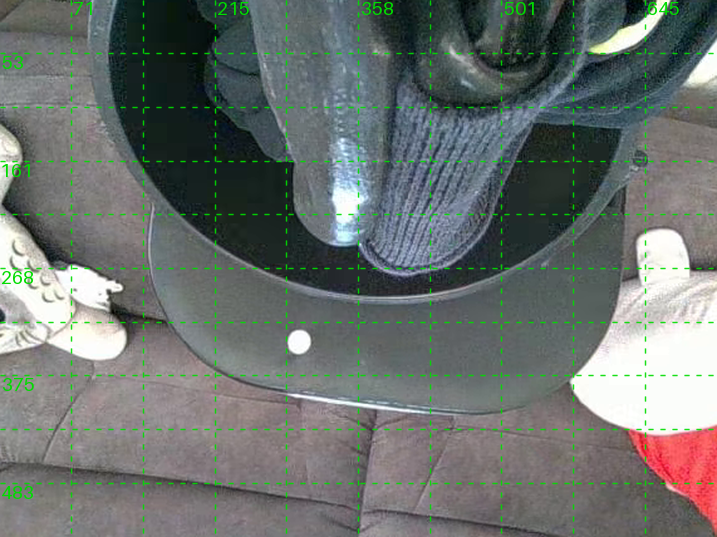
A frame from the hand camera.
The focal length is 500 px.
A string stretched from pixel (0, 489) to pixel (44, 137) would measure 61 centimetres.
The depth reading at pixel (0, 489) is 84 centimetres.
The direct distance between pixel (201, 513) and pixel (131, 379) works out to 26 centimetres.
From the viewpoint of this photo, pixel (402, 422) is 88 centimetres away.
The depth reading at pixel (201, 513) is 84 centimetres.
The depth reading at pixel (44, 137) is 63 centimetres.
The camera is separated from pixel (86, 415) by 86 centimetres.
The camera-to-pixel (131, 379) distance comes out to 88 centimetres.
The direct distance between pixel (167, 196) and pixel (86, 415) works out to 69 centimetres.
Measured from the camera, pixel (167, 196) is 35 centimetres away.
